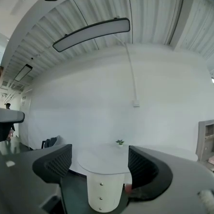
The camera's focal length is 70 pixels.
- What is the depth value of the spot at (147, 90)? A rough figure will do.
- The depth is 96 centimetres.
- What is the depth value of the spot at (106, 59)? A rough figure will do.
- The depth is 121 centimetres.
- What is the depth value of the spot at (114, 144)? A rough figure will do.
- The depth is 91 centimetres.
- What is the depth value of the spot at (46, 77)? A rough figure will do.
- The depth is 157 centimetres.
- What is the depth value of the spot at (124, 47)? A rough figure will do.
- The depth is 118 centimetres.
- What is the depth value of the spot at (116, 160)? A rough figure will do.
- The depth is 52 centimetres.
